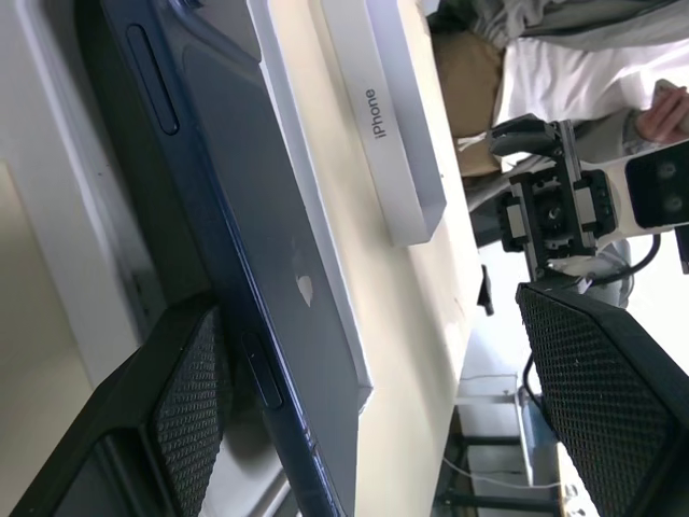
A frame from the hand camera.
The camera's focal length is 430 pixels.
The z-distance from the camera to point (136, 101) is 81 millimeters.
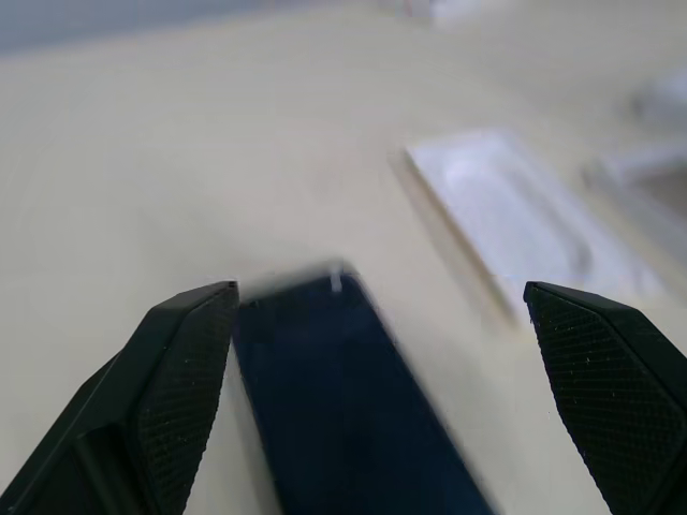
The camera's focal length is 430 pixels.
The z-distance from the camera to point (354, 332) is 210 millimeters.
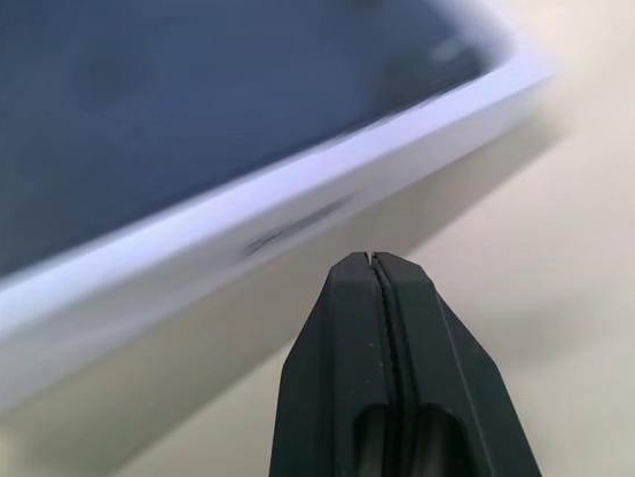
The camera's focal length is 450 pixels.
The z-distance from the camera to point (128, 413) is 103 millimeters.
